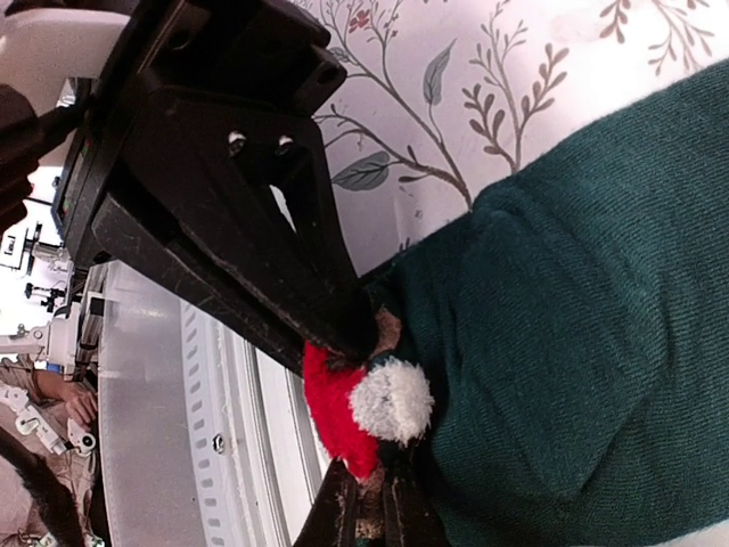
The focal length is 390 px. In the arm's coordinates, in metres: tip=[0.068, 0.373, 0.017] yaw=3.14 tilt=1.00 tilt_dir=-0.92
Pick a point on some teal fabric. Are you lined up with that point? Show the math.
Teal fabric: pixel (563, 312)
Where the gripper would land if lowered vertically: (401, 461)
Error right in the image ≈ 0.053 m
Error up in the image ≈ 0.034 m
Image right, in the arm's axes = (cos(yaw), sin(yaw)) = (cos(3.14), sin(3.14)) = (-1.000, 0.002)
Image up, in the arm's axes = (-sin(yaw), cos(yaw)) = (-0.002, -1.000)
Move = error right × image right + error up × image up = 0.053 × (-1.000, 0.002) + 0.034 × (-0.002, -1.000) = (-0.053, -0.034) m
Target = tip + move = (0.068, 0.373) + (-0.053, -0.034) = (0.015, 0.339) m
Length of the move = √((-0.053)² + (-0.034)²) = 0.063 m
Lined up (within 0.02 m)? 0.063 ≥ 0.02, so no
